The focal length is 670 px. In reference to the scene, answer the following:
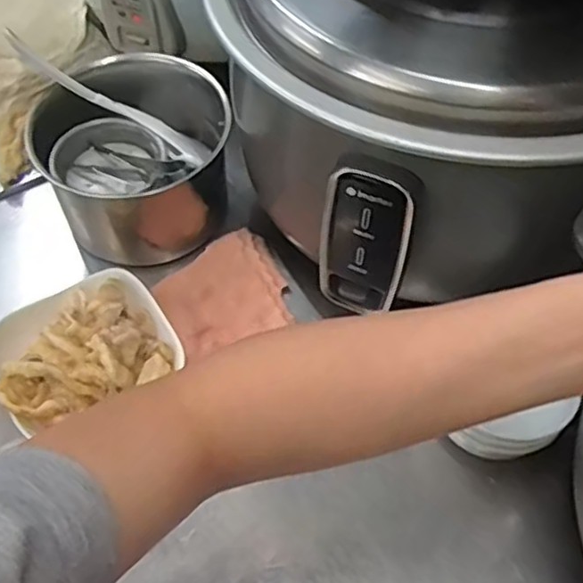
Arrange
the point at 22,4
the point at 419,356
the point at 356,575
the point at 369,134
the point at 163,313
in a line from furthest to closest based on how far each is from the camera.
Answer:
the point at 22,4 → the point at 163,313 → the point at 356,575 → the point at 369,134 → the point at 419,356

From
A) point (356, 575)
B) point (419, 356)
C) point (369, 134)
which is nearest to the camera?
point (419, 356)

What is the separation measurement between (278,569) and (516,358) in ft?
1.006

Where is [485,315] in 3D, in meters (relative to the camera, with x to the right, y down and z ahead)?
(0.088, 0.010, 0.316)

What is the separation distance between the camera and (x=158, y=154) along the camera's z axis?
0.663 metres

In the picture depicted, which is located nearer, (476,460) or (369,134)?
(369,134)

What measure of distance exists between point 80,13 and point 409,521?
73.6cm

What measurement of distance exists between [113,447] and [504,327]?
0.183m

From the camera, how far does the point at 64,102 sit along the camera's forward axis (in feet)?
2.164

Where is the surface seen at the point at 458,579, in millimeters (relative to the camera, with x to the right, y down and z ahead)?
(126, 219, 536)

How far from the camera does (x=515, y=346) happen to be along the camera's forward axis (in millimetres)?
312

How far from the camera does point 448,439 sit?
590mm

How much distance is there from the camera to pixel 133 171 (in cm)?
64.2

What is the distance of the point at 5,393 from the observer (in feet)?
1.780

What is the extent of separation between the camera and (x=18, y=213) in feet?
2.393

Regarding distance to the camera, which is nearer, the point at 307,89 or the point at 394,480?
the point at 307,89

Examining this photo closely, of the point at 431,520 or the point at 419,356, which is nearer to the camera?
the point at 419,356

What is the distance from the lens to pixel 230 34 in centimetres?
48.7

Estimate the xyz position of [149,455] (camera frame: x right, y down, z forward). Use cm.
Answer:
(-6.4, 7.2, 29.9)

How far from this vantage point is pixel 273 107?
1.897 feet

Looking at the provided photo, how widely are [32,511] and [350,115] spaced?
12.35 inches

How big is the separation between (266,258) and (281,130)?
14.1 cm

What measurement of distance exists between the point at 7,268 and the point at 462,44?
19.52 inches
